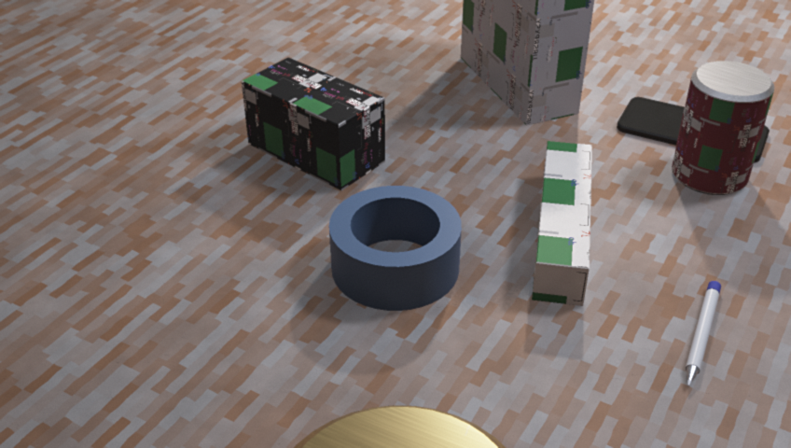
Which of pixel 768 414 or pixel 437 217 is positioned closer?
pixel 768 414

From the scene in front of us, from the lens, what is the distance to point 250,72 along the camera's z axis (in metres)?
1.093

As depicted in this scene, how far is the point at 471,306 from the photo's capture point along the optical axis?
2.530 ft

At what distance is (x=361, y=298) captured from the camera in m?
0.769

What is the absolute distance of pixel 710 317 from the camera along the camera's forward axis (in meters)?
0.746

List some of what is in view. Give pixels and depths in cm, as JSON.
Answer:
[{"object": "pen", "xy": [702, 330], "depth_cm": 73.3}]

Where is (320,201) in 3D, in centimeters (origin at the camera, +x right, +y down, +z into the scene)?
(-7.2, -2.2, 88.9)

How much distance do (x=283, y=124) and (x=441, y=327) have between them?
0.930 feet

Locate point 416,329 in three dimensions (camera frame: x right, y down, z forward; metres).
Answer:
(0.017, 0.086, 0.749)

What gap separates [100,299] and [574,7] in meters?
0.534

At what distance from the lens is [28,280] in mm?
798

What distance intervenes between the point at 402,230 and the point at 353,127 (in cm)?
11.5

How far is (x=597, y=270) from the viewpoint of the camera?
808mm

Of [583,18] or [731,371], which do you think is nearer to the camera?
[731,371]

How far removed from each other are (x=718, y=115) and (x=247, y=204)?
44.5 centimetres

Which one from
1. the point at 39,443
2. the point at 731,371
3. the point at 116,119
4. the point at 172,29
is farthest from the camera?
the point at 172,29

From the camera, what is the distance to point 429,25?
3.908ft

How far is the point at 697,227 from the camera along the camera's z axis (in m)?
0.856
